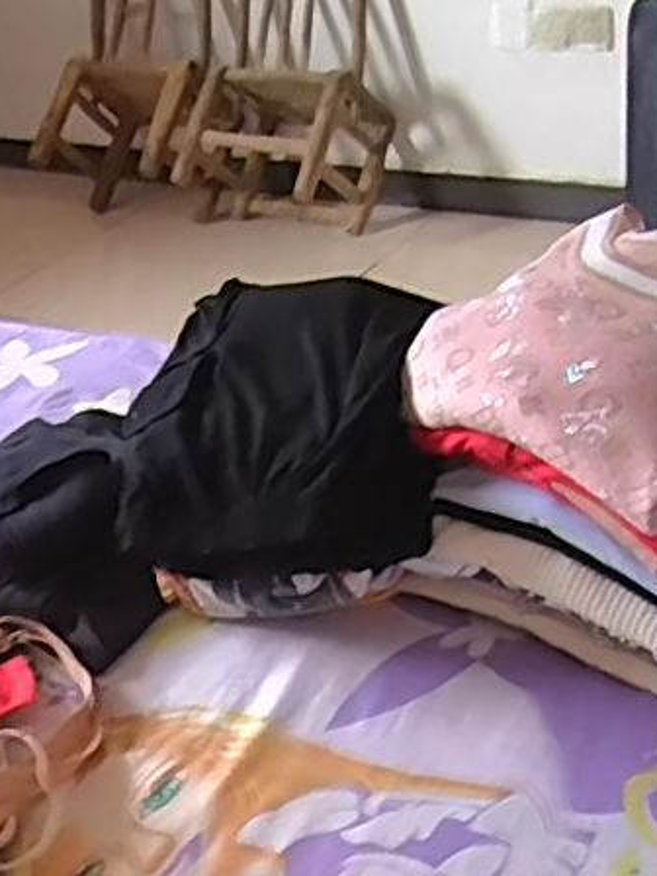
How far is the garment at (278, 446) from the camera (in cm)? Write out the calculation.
Edge pixels: (120, 460), (435, 460)
Physical size ~ 22.6 cm
Size in the image = 435 - 120 = 315 px
Focal length ~ 1130 px
Depth = focal length * physical size / size in the image = 1130 * 22.6 / 315 = 81.1 cm
